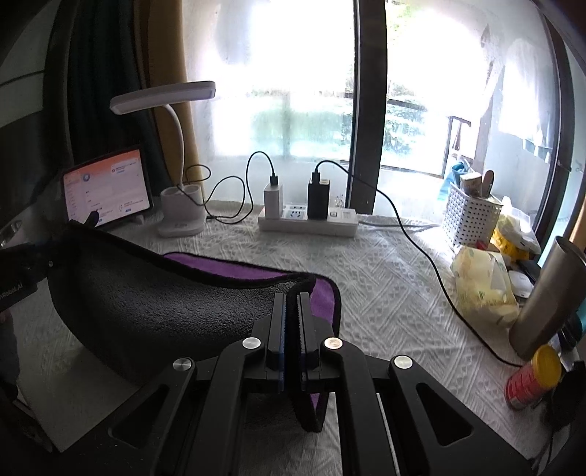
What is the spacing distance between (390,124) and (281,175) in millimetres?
321

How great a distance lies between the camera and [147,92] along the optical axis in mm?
204

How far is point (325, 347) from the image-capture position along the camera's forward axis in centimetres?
7.1

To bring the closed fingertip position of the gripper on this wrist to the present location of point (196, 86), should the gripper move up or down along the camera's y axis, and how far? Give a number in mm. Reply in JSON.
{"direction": "up", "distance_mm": 238}

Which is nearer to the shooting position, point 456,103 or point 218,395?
point 218,395

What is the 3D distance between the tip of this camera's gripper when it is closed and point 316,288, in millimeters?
167

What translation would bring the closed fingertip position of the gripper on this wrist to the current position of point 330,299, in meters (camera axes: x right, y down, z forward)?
(0.050, 0.039, 0.146)

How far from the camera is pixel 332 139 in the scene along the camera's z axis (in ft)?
1.761

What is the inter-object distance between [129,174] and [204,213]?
23.3cm

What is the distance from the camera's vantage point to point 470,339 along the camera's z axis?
197 mm

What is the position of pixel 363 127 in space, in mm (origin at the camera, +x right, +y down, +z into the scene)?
(169, -260, 463)

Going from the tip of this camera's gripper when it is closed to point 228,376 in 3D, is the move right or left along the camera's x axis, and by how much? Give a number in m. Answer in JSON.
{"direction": "left", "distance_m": 0.019}

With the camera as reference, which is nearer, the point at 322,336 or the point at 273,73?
the point at 322,336

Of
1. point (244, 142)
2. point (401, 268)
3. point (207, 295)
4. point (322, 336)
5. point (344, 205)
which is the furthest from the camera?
point (344, 205)

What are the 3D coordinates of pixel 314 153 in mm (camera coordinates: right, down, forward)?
(62, -226, 561)

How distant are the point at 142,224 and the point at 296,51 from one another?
55.9 cm

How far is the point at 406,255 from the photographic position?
35.8 cm

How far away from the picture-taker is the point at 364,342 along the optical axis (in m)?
0.223

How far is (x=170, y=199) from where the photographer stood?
0.412 metres

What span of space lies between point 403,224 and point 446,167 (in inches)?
10.23

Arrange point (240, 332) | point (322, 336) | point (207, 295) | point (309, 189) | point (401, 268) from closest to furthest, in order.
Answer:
1. point (322, 336)
2. point (240, 332)
3. point (207, 295)
4. point (401, 268)
5. point (309, 189)

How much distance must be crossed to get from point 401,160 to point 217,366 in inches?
23.85

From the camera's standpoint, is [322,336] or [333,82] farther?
[333,82]

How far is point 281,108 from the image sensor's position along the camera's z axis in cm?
50.3

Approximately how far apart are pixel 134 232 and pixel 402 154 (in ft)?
2.209

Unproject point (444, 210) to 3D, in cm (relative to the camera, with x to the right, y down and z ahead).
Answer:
(33.8, -6.3, 40.9)

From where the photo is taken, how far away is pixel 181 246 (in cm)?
38.1
